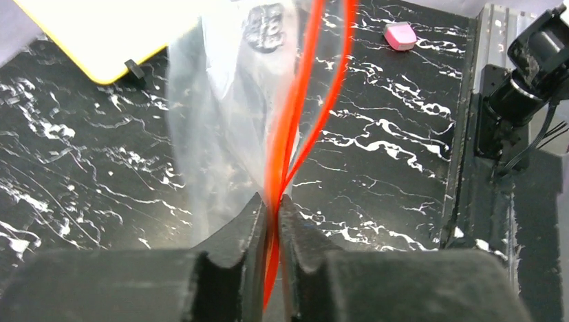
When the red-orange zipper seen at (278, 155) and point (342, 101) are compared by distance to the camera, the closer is the red-orange zipper seen at (278, 155).
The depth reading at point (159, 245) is 13.2 inches.
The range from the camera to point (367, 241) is 13.9 inches.
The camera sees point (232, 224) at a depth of 4.0 inches.
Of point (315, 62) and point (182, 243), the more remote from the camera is point (315, 62).
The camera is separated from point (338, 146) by 16.5 inches.
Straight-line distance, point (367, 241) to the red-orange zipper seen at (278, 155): 11.5 inches.
